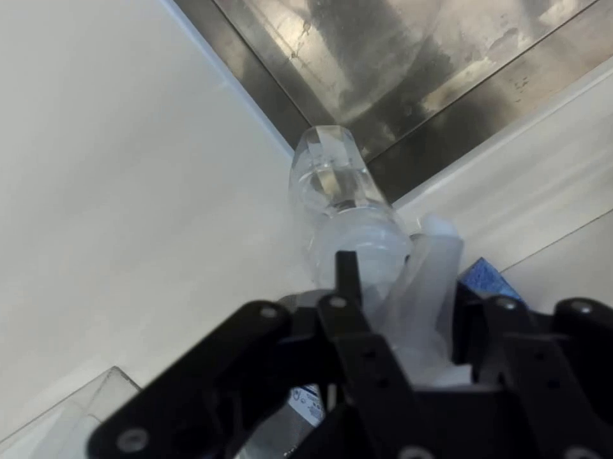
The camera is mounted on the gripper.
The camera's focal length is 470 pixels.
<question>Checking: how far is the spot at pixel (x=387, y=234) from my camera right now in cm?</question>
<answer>18.1 centimetres</answer>
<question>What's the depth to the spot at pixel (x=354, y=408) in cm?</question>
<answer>8.5 centimetres</answer>
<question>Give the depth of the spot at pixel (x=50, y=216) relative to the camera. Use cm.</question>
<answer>36.9 centimetres</answer>
